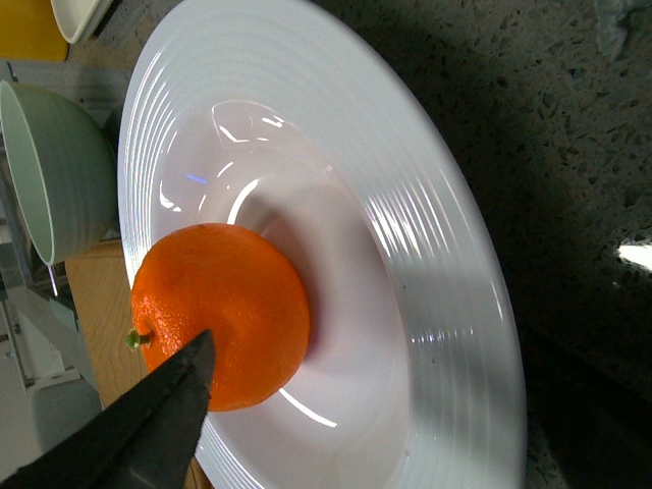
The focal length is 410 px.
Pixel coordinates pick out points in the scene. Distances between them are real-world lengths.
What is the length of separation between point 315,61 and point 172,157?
0.109m

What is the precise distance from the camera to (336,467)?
15.4 centimetres

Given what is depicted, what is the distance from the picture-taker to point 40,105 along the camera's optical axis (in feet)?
0.848

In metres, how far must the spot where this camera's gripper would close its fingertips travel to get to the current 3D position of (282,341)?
0.050

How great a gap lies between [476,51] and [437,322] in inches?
2.70

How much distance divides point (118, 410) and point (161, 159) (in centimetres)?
14.0

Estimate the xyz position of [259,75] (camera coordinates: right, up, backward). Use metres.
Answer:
(-0.020, 0.051, -0.119)

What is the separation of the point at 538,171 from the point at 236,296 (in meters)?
0.097

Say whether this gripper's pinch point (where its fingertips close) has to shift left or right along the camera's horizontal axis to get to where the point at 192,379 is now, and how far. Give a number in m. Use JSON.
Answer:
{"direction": "left", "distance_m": 0.036}

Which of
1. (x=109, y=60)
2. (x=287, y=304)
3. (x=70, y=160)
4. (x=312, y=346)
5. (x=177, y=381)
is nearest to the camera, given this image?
(x=177, y=381)

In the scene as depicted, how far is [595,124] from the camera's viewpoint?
0.086 m

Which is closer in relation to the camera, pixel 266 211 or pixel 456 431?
pixel 456 431

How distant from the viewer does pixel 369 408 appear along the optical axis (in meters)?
0.147

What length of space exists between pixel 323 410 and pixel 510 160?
121mm

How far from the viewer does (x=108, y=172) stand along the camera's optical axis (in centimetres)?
29.0

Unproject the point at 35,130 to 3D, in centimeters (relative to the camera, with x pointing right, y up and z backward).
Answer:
(-17.9, 7.3, -24.7)

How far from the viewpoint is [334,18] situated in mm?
90

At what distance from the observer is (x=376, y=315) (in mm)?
137

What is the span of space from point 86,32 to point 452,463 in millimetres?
334

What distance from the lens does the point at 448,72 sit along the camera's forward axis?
108mm

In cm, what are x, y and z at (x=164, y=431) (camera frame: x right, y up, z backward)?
(-3.0, -3.3, -7.4)

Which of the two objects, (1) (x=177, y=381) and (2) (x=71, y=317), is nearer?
(1) (x=177, y=381)

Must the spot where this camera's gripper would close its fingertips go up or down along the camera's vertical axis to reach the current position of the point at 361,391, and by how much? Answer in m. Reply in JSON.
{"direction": "down", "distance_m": 0.030}

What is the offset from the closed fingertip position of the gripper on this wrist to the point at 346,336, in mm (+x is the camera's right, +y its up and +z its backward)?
(0, -10, -51)

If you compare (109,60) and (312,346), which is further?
(109,60)

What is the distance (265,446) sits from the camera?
18.2cm

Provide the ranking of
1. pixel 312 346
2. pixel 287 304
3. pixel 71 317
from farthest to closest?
pixel 71 317
pixel 312 346
pixel 287 304
